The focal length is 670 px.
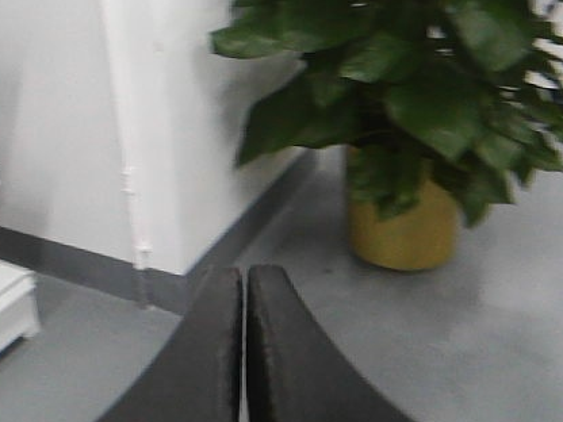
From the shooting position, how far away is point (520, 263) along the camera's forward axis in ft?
6.14

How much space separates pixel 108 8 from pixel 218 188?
548mm

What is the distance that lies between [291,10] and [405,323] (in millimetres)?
779

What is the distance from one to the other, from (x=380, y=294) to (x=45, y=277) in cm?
89.0

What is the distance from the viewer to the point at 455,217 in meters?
1.79

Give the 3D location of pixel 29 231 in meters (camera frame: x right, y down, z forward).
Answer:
(-0.678, 0.057, 1.780)

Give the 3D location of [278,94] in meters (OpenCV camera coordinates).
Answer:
(-0.009, -0.299, 1.695)

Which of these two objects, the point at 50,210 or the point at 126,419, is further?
the point at 50,210

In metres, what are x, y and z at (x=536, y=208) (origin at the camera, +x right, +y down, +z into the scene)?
(0.781, -0.010, 2.139)

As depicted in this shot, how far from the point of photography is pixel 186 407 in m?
0.08

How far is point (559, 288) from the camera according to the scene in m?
1.77

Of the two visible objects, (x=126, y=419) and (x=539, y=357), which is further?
(x=539, y=357)

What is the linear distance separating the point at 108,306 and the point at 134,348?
0.18 meters

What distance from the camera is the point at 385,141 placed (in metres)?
1.59

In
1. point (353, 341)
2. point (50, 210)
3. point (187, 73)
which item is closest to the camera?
point (187, 73)

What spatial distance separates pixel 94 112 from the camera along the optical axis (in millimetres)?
1485

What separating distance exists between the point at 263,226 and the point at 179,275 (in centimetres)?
44.2

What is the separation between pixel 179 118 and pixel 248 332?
1390 millimetres

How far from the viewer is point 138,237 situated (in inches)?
63.15

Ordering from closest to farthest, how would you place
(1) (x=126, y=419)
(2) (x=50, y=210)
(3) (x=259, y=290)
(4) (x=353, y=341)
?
(1) (x=126, y=419) → (3) (x=259, y=290) → (4) (x=353, y=341) → (2) (x=50, y=210)

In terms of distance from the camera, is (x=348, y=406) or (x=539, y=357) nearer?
(x=348, y=406)

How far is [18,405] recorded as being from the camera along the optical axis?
4.601ft

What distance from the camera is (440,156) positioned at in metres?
1.55
